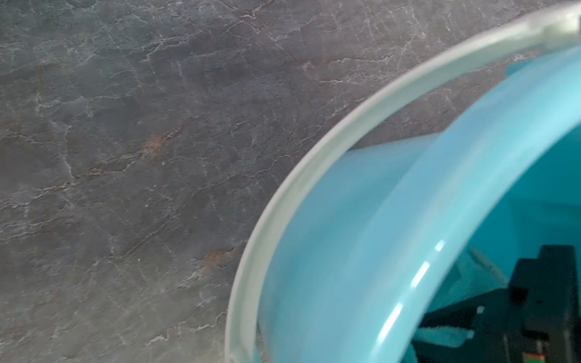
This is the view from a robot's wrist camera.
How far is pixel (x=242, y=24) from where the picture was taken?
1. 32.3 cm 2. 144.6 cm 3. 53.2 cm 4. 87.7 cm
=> 1. 32.3 cm
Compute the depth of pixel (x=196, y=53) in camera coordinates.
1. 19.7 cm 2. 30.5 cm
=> 2. 30.5 cm
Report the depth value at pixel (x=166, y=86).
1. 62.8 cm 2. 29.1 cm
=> 2. 29.1 cm
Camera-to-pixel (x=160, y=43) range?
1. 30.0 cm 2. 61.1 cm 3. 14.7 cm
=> 1. 30.0 cm
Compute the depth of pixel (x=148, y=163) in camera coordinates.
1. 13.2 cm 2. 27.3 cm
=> 2. 27.3 cm
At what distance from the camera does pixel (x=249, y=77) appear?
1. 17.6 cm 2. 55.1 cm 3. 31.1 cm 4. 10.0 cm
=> 3. 31.1 cm
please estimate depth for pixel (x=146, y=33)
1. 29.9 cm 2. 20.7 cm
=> 1. 29.9 cm
